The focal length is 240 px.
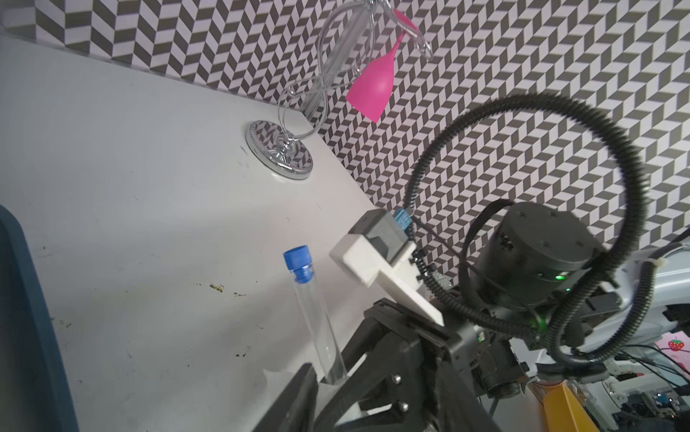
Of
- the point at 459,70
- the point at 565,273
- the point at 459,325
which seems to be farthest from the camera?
the point at 459,70

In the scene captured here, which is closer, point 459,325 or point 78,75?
point 459,325

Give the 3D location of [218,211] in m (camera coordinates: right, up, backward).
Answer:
(-0.213, 0.024, -0.352)

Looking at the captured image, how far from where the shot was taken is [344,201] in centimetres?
62.3

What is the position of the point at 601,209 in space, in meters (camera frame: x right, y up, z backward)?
(0.525, 0.045, -0.534)

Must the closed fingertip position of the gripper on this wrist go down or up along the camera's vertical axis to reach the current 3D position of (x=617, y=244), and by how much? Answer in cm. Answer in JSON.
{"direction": "up", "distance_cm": 4.4}

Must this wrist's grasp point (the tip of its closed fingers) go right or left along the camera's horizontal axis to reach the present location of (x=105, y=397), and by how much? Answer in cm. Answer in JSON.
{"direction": "left", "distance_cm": 20.3}

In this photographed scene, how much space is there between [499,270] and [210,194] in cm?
38.3

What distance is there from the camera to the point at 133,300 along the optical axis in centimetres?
23.2

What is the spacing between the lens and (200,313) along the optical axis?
26.3cm

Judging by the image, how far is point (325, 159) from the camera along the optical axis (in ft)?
2.227

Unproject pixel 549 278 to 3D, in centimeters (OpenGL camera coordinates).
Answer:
(12.2, -2.9, -15.9)

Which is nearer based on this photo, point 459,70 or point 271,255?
point 271,255

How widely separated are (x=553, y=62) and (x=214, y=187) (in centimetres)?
69.8

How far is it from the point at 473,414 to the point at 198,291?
30.4 centimetres

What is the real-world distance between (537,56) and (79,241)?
791 mm

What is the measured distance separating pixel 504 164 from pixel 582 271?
0.519 m

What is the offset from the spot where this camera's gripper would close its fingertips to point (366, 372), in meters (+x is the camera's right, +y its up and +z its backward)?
(0.001, -0.036, -0.061)

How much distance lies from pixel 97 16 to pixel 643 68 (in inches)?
35.76

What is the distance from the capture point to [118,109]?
339mm

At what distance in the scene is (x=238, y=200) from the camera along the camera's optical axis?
0.389 metres

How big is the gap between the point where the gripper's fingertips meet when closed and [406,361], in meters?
0.075

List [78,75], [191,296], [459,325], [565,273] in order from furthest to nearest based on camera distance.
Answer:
[78,75] > [191,296] > [459,325] > [565,273]

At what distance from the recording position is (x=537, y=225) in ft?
0.547

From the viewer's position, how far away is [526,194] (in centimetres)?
59.3

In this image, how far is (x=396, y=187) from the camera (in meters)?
0.737

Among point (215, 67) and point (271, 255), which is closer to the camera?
point (271, 255)
